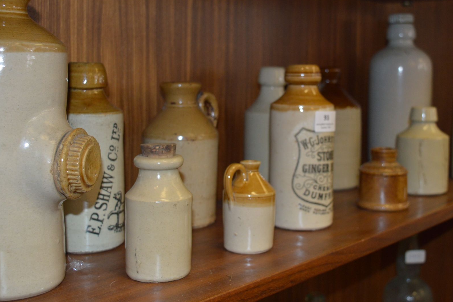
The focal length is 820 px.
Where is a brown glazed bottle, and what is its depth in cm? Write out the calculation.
Location: (190, 143)
Edge pixels: (177, 82), (209, 224)
Apparent size = √((209 − 177)² + (224 − 82)²) = 146 px
Real size ≈ 16.3 cm
Depth = focal length × real size / apparent size = 820 × 16.3 / 146 = 91.5 cm
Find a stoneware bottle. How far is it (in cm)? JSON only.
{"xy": [26, 145], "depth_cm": 71.1}
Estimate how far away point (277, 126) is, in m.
0.934
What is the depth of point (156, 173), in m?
0.775
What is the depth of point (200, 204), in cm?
93.1
